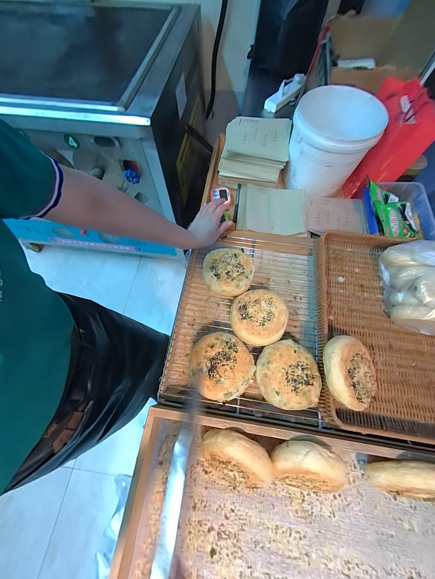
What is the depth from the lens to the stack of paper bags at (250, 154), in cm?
65.5
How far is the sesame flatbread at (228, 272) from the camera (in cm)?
47.1
